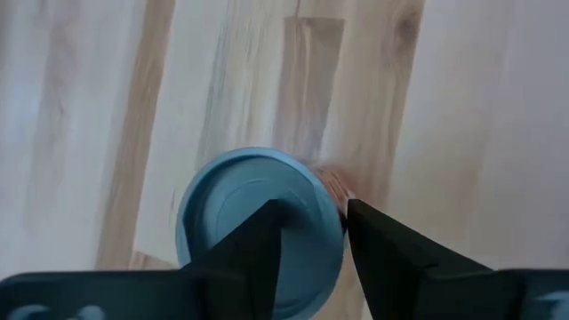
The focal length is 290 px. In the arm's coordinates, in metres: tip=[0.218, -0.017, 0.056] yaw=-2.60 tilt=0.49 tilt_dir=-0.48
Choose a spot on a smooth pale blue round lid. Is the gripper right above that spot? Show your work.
Smooth pale blue round lid: pixel (255, 174)
Going straight down, the gripper lands at: (313, 212)
Error right in the image ≈ -0.020 m
Error up in the image ≈ 0.015 m
Image right, in the arm's axes = (cos(yaw), sin(yaw)) = (cos(-2.60), sin(-2.60)) = (-0.857, -0.516)
Image up, in the arm's axes = (-sin(yaw), cos(yaw)) = (0.516, -0.857)
Move = error right × image right + error up × image up = -0.020 × (-0.857, -0.516) + 0.015 × (0.516, -0.857) = (0.025, -0.003) m
Target = tip + move = (0.218, -0.017) + (0.025, -0.003) = (0.243, -0.020) m
Distance to move = √(0.025² + (-0.003)²) = 0.025 m
Lined up (within 0.02 m)? 0.025 ≥ 0.02, so no
